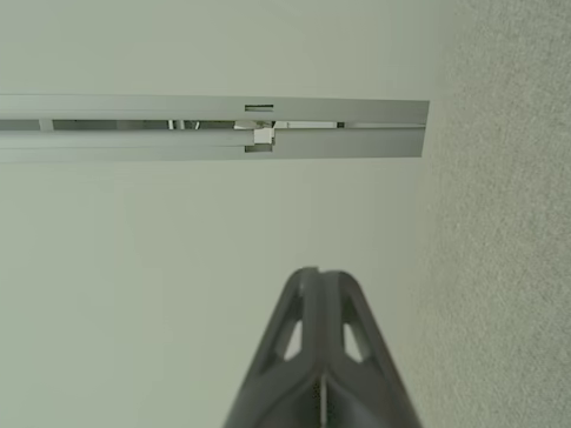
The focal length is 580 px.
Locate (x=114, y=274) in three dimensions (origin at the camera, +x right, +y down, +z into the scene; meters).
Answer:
(-0.200, 0.072, 0.692)

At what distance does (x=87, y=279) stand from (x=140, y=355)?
5.10 inches

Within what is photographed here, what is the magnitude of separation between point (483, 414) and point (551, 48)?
182 millimetres

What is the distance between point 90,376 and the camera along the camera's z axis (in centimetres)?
76.1

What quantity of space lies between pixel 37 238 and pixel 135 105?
195 mm

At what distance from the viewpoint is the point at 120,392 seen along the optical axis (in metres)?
0.777

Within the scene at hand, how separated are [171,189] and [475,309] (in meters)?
0.422

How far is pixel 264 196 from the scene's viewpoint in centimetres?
66.0

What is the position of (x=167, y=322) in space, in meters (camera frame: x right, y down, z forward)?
(-0.147, 0.137, 0.732)

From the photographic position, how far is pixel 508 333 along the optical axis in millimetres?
267

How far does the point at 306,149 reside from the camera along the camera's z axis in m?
0.645

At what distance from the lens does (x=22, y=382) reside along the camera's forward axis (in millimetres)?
760

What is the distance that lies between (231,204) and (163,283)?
13.6cm

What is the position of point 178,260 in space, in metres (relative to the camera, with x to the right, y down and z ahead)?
(-0.126, 0.056, 0.693)

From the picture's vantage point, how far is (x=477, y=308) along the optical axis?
30.2 centimetres

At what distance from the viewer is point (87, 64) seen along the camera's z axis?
584 millimetres

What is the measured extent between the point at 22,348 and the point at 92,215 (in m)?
0.217

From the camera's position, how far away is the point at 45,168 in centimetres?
62.7
